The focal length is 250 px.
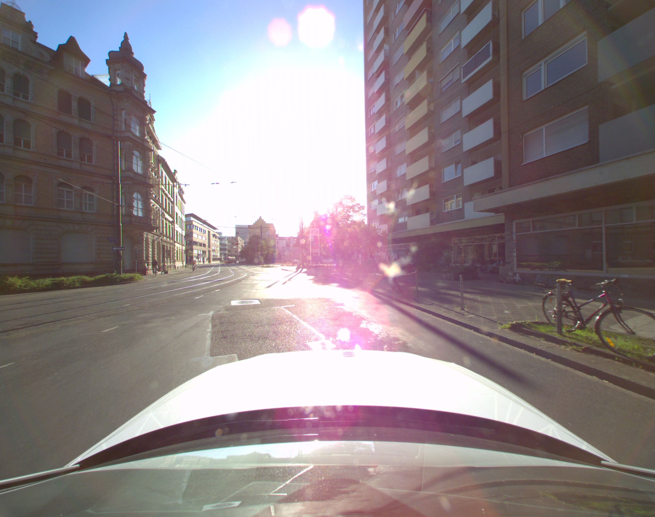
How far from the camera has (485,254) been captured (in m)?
22.2

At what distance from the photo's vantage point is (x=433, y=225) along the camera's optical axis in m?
23.8

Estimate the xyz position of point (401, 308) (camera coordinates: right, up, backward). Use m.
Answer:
(2.12, -1.56, -7.52)

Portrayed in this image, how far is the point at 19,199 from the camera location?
18631 mm

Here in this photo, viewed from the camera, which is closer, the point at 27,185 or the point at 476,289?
the point at 476,289

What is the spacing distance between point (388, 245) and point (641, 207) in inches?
956

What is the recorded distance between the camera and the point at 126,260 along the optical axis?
958 inches

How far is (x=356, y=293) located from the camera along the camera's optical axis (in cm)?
1110

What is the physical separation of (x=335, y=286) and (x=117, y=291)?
11.5 meters

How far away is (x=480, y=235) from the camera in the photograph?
19284mm

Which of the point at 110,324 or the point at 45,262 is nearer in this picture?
the point at 110,324

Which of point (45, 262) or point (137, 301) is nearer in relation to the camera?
point (137, 301)

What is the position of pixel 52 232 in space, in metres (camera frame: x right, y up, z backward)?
(-22.34, 1.96, -19.61)

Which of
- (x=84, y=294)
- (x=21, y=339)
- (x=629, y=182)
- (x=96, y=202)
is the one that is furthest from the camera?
(x=96, y=202)

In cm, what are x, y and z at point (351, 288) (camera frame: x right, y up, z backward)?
(104, -164, -1288)

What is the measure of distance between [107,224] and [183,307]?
21.9 m

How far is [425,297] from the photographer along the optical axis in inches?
349

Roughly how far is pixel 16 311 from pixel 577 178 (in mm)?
18406

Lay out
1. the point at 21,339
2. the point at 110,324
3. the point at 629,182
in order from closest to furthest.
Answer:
the point at 21,339, the point at 110,324, the point at 629,182

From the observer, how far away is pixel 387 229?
30.8 meters

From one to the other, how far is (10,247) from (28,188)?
4659mm

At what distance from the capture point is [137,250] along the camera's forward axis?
2078cm

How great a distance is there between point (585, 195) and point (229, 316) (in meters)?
12.8
